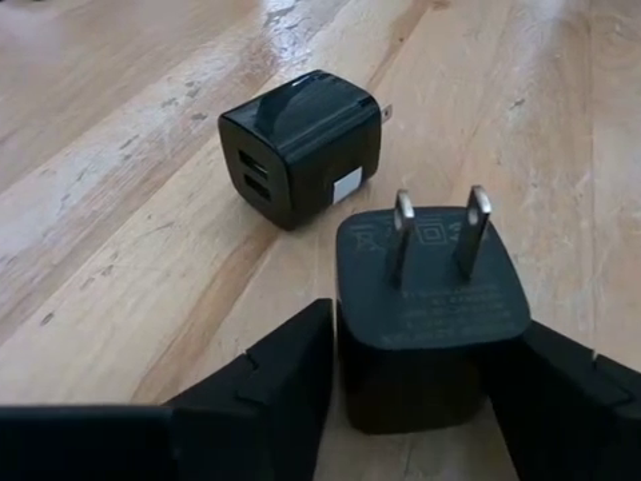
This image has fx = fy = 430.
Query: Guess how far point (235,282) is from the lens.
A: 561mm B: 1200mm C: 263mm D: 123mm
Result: D
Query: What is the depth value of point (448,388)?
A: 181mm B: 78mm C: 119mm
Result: B
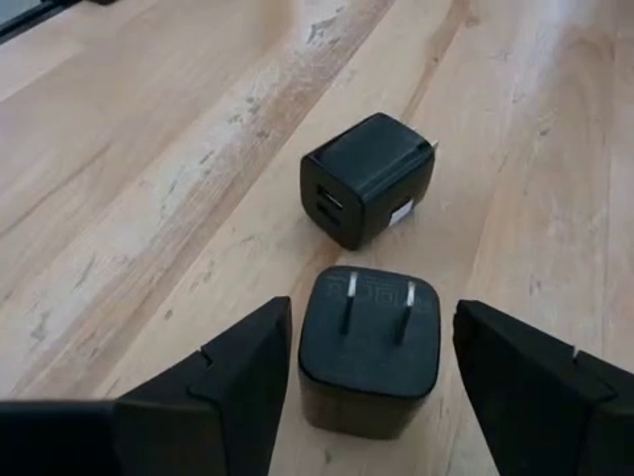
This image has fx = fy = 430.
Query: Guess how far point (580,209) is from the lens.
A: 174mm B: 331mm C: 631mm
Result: A
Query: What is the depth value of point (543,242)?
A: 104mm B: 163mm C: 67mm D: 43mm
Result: B
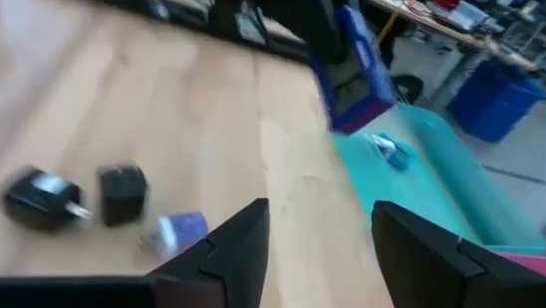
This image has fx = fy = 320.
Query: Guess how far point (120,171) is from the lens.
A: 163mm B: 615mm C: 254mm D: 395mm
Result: C
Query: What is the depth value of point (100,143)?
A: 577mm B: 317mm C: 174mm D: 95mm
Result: B
